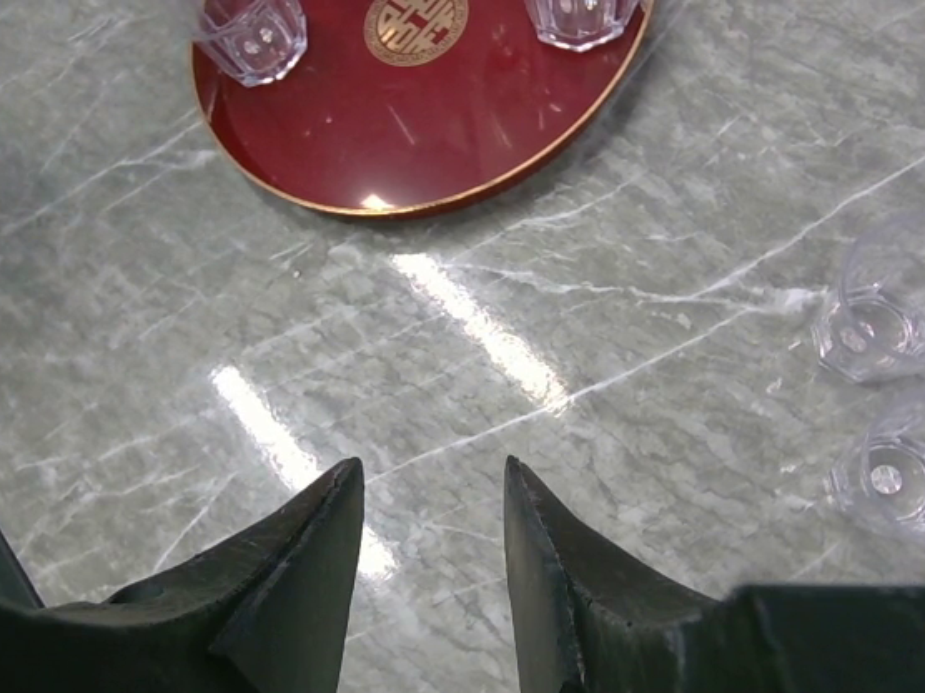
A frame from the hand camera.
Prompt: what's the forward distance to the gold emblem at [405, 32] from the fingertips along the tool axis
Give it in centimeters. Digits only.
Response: 37.1

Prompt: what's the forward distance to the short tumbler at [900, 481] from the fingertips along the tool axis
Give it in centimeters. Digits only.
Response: 8.5

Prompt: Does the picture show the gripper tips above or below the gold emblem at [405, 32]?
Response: Below

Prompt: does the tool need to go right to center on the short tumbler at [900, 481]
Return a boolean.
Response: True

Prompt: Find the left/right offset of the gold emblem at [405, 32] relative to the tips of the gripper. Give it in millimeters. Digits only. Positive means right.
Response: -29

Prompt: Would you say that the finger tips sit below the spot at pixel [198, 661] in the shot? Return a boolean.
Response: False

